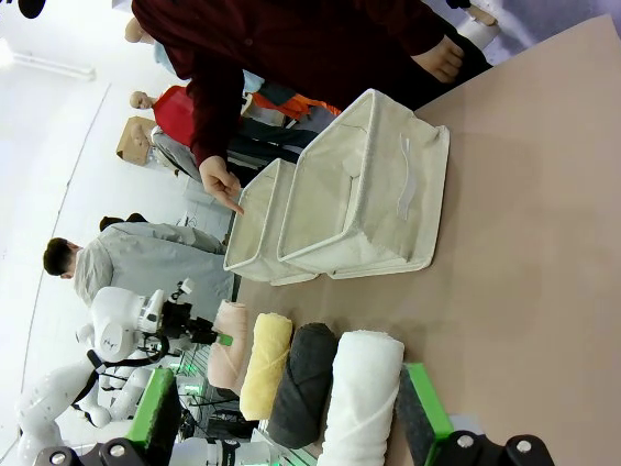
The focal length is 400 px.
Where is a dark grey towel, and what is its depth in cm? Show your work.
Location: (301, 396)
Edges: (289, 448), (317, 323)
Apparent size = √((317 − 289)² + (448 − 323)²) = 128 px
Actual size ≈ 21.2 cm
Depth = focal length × actual size / apparent size = 400 × 21.2 / 128 = 66.2 cm
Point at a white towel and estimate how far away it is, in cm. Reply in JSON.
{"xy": [369, 356], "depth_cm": 46.9}
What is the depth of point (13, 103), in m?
3.863
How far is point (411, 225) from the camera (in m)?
0.499
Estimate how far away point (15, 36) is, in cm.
331.4
